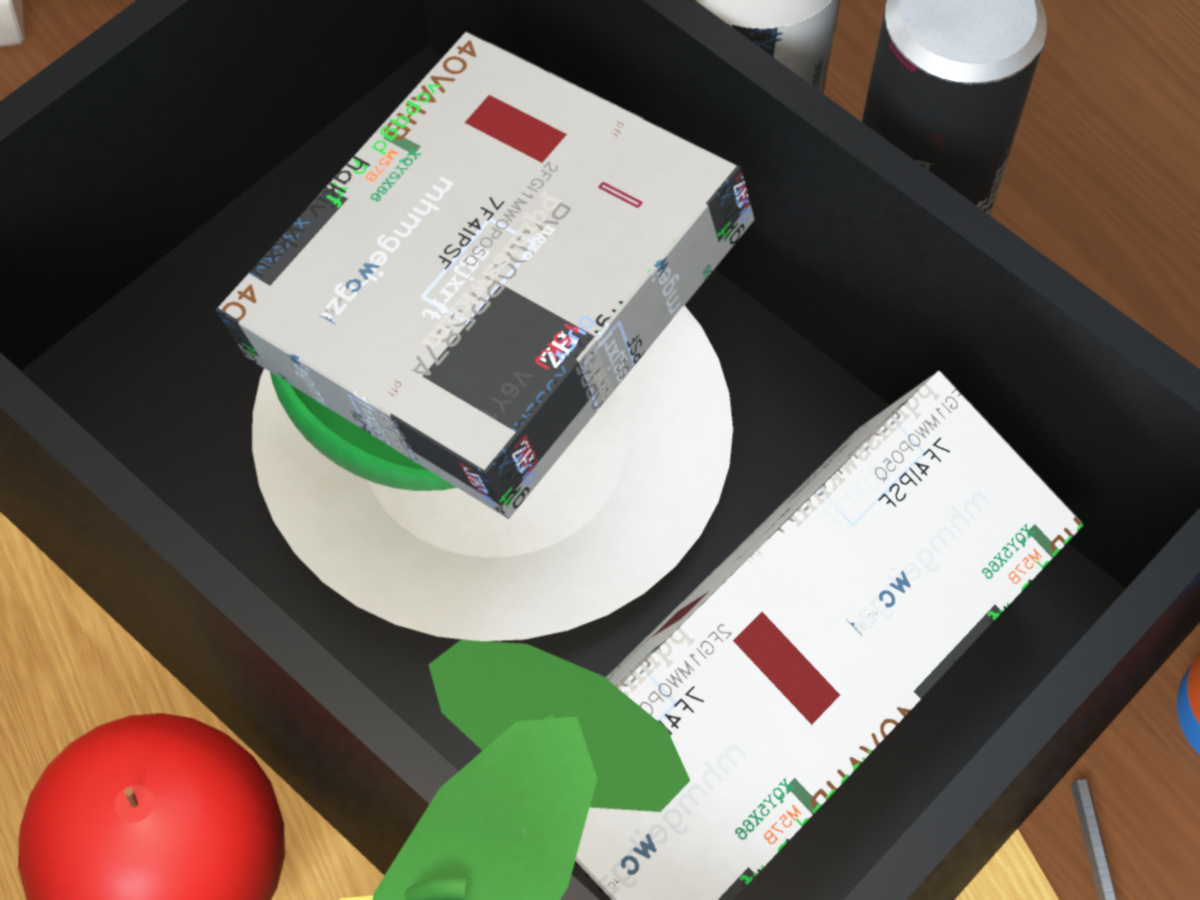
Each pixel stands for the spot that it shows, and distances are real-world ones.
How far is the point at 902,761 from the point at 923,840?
0.136 m

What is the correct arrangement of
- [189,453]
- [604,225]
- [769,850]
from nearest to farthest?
[769,850] → [604,225] → [189,453]

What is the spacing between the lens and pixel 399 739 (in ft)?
2.061

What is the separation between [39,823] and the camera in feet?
2.207

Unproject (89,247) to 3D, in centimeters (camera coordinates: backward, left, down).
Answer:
(-80.0, 18.0, -7.1)

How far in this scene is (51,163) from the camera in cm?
75.1

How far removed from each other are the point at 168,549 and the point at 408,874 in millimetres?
284

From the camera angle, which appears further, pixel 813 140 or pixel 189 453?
pixel 189 453

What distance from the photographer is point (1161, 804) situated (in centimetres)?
75.2

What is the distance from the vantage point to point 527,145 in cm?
73.4

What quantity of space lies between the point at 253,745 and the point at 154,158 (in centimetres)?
21.0

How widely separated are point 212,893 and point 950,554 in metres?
0.247

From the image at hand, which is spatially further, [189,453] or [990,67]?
[189,453]

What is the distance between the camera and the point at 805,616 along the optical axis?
691 millimetres

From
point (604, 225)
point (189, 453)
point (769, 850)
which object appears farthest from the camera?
point (189, 453)

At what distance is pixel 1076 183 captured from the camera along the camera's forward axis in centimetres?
87.3

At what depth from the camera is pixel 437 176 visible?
0.736 meters

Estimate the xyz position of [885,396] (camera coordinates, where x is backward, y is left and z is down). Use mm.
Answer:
(-817, -103, -19)

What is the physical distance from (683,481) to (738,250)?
0.093 m

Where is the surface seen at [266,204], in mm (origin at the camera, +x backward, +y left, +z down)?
(-854, 126, -92)

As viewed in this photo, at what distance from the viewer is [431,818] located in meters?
0.392

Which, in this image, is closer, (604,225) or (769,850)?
(769,850)

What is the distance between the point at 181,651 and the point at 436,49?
11.18 inches
